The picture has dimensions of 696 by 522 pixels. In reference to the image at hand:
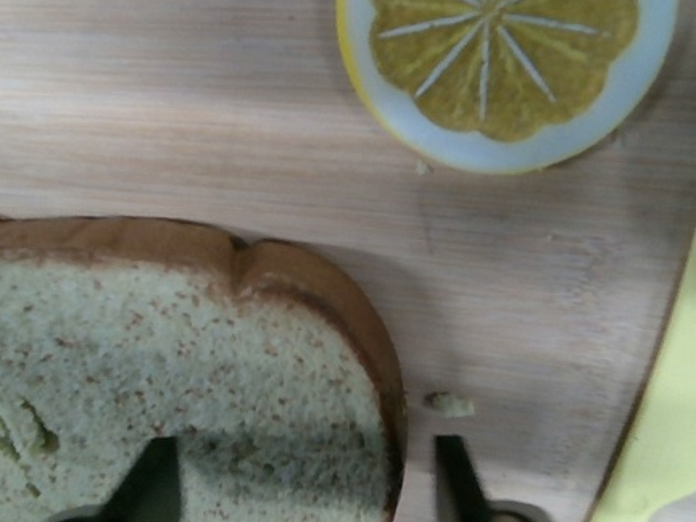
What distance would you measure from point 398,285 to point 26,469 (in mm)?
121

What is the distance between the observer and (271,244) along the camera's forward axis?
0.466 ft

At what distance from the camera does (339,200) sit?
135 mm

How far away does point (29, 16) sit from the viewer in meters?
0.13

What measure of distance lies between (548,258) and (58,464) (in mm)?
141

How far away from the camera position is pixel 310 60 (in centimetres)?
12.1

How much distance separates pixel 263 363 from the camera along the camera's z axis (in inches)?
5.48

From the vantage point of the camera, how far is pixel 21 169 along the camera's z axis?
14.9 centimetres

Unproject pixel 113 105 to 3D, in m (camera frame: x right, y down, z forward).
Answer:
(-0.051, -0.034, 0.135)

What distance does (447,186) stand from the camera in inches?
5.04

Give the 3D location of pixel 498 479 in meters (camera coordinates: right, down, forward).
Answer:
(0.040, 0.057, 0.166)

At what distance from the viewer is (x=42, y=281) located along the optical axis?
0.464 feet

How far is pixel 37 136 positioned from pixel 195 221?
4.1 cm

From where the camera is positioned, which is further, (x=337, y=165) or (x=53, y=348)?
(x=53, y=348)

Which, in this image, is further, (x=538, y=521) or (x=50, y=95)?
(x=50, y=95)

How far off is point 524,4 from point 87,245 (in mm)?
103

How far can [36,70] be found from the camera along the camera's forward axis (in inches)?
5.29

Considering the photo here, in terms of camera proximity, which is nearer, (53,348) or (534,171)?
(534,171)

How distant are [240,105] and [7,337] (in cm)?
8.4

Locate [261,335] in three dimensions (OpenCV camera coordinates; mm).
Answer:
(-19, 16, 135)

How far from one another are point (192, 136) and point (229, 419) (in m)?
0.07
